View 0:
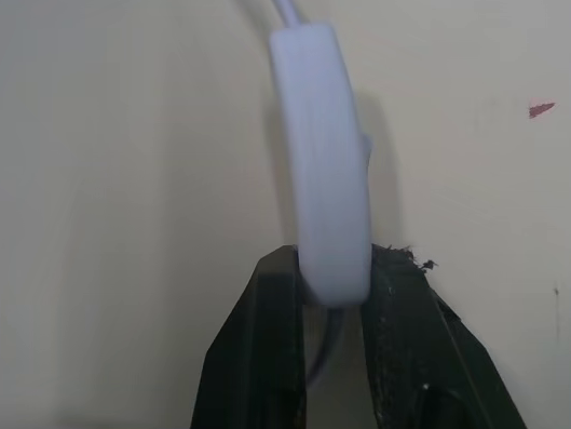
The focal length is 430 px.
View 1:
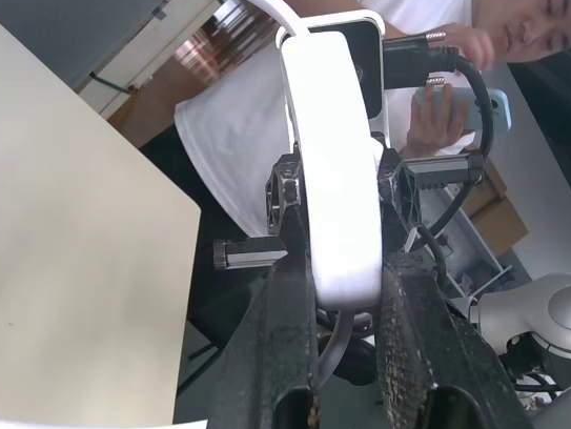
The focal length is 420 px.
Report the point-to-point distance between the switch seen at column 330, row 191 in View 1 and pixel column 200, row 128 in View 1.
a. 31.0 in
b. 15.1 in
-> a
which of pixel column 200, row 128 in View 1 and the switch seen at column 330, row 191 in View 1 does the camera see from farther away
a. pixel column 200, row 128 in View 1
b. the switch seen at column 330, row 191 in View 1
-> a
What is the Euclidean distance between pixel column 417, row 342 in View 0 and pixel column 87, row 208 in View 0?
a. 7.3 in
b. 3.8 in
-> b
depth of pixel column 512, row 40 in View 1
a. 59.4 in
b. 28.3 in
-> b
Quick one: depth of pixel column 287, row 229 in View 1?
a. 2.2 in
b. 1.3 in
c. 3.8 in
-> c
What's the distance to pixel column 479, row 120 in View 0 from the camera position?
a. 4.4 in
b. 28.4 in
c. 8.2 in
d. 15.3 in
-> a
